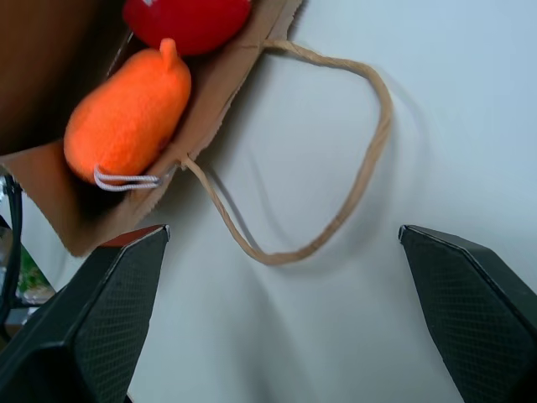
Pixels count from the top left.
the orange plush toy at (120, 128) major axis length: 74 millimeters
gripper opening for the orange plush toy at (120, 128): 43 millimeters
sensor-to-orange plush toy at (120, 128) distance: 155 millimeters
